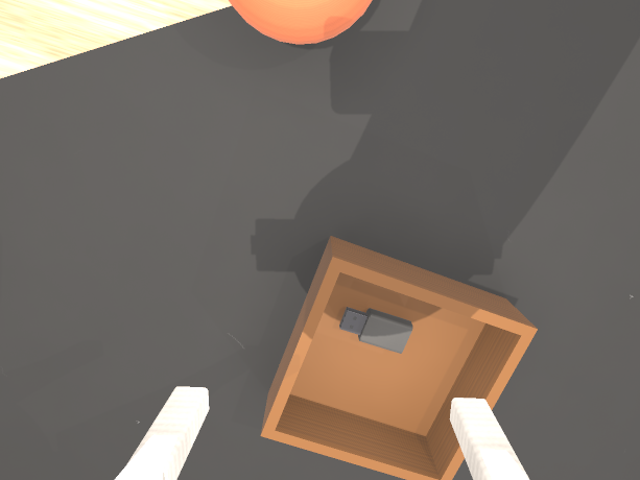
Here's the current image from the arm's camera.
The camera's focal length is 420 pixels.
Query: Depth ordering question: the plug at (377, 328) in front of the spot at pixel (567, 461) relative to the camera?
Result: yes
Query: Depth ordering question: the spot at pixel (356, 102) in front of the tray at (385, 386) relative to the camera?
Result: yes
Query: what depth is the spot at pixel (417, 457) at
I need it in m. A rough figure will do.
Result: about 0.24 m
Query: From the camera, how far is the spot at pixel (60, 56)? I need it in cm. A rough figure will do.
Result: about 20 cm
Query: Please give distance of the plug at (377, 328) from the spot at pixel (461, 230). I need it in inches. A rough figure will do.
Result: about 3 in
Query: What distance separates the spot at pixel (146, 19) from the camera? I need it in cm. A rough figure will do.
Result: about 20 cm
